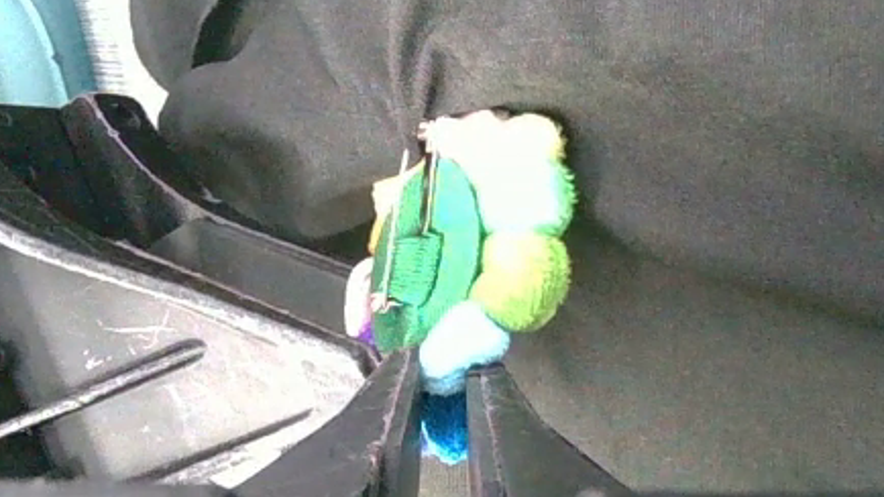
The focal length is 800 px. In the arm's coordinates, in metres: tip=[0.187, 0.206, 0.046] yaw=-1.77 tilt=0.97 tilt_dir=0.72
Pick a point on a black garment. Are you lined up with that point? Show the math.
Black garment: pixel (803, 13)
Where the gripper would land if it went straight down: (550, 326)
Offset right in the image ≈ 0.045 m
Offset up in the image ≈ 0.064 m
Image right, in the arm's axes = (cos(yaw), sin(yaw)) = (cos(-1.77), sin(-1.77)) = (-0.198, -0.980)
Image up, in the arm's axes = (-sin(yaw), cos(yaw)) = (0.980, -0.198)
Move = offset right × image right + offset up × image up = 0.045 × (-0.198, -0.980) + 0.064 × (0.980, -0.198) = (0.054, -0.057) m
New position = tip + move = (0.187, 0.206) + (0.054, -0.057) = (0.241, 0.149) m
Length of the move = √(0.054² + (-0.057)²) = 0.079 m
Lined up (within 0.02 m)? 0.079 ≥ 0.02, so no
